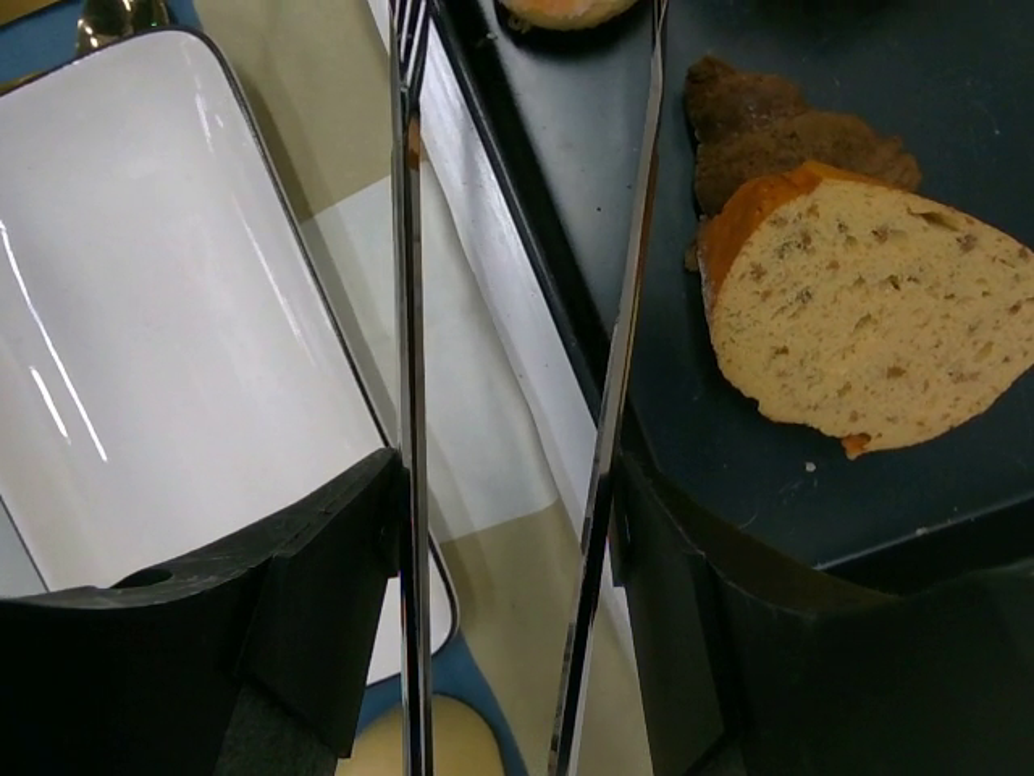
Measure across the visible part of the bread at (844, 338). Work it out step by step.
Actual size ≈ 7.4 cm
Edge pixels: (803, 422), (916, 195)
Apparent size = sqrt((916 - 803)^2 + (422 - 195)^2) = 254 px
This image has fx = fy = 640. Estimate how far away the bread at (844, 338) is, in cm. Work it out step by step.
Distance = focal length * actual size / apparent size = 640 * 7.4 / 254 = 18.6 cm
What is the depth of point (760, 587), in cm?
7.2
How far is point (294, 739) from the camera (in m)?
0.09
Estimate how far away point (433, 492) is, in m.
0.25
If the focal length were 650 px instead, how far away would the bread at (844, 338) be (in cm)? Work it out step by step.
Distance = focal length * actual size / apparent size = 650 * 7.4 / 254 = 18.9 cm
